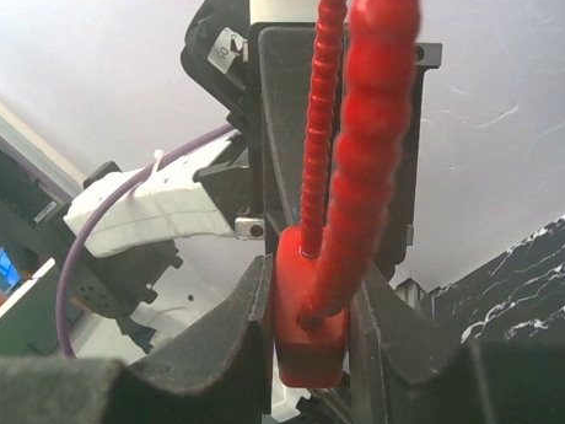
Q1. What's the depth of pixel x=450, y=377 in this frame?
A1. Approx. 1.7 inches.

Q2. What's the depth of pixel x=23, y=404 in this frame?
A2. Approx. 1.3 inches.

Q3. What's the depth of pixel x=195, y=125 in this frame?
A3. Approx. 31.1 inches.

